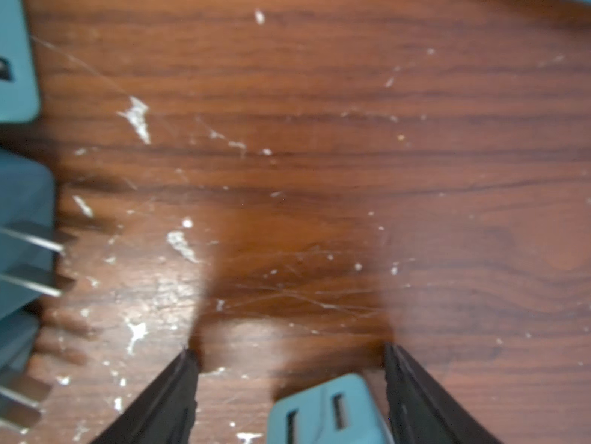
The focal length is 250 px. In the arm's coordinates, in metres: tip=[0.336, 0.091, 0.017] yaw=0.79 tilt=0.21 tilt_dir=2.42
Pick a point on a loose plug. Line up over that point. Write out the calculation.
Loose plug: pixel (329, 410)
Going straight down, the gripper lands at: (280, 357)
Offset right in the image ≈ 0.018 m
Offset up in the image ≈ -0.011 m
Image right, in the arm's axes = (cos(yaw), sin(yaw)) = (cos(0.79), sin(0.79)) = (0.704, 0.710)
Image up, in the arm's axes = (-sin(yaw), cos(yaw)) = (-0.710, 0.704)
Move = offset right × image right + offset up × image up = 0.018 × (0.704, 0.710) + (-0.011) × (-0.710, 0.704) = (0.020, 0.005) m
Target = tip + move = (0.336, 0.091) + (0.020, 0.005) = (0.356, 0.096) m
Distance to move = √(0.020² + 0.005²) = 0.021 m
Lined up before the move (within 0.02 m)? 0.021 ≥ 0.02, so no
